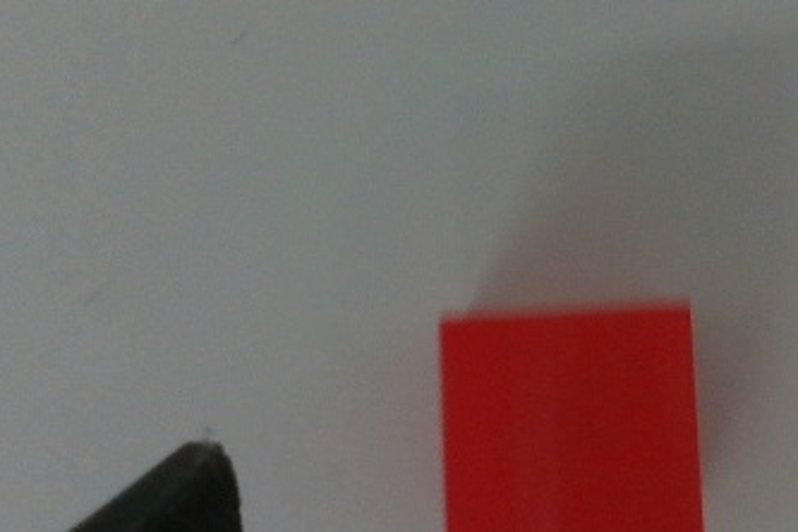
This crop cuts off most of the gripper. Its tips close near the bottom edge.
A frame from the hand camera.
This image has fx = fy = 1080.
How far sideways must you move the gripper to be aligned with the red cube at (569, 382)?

right: 0.5 centimetres

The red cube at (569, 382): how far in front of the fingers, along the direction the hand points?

9.1 centimetres

